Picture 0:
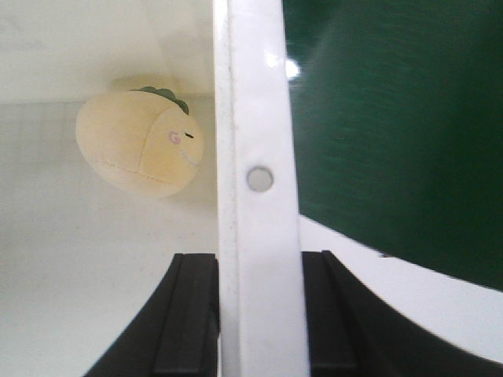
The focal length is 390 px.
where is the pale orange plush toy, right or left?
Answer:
Left.
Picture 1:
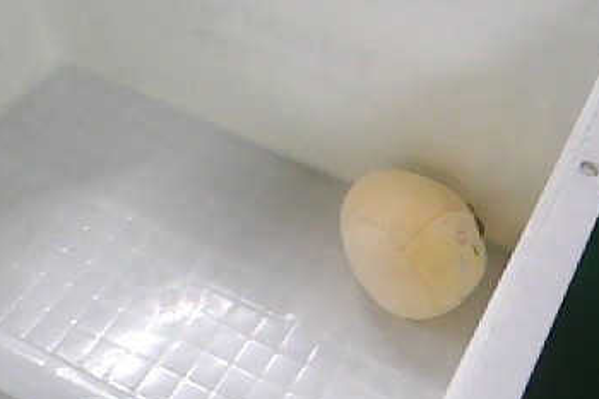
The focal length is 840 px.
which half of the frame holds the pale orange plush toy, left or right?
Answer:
Right.
